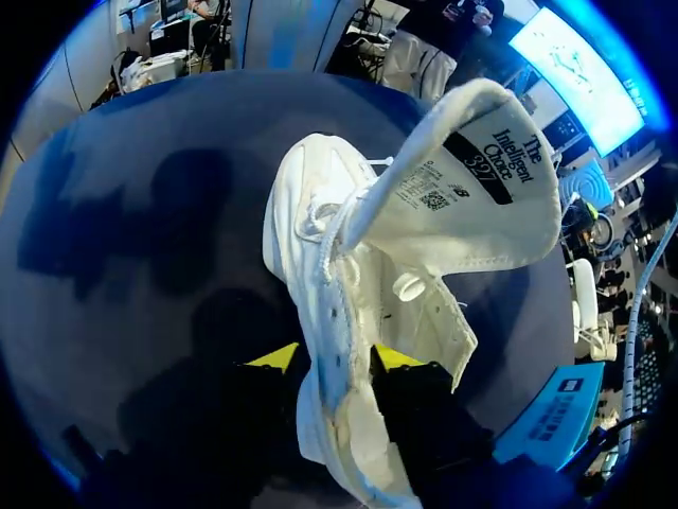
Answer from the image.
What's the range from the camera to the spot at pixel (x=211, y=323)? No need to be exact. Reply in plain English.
Approximately 15 cm.
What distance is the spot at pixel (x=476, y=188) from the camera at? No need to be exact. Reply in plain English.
About 6 cm.
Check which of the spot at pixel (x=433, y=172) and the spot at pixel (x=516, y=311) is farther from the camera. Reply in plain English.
Farther: the spot at pixel (x=516, y=311)
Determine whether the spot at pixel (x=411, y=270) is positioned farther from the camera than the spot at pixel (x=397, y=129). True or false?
False
